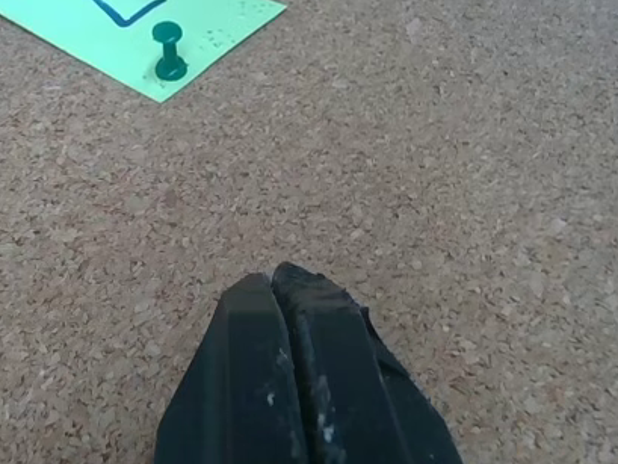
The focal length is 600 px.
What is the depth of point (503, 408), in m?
0.096
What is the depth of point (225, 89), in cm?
14.2
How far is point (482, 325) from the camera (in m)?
0.105
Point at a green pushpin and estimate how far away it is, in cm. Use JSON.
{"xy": [169, 47], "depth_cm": 13.9}
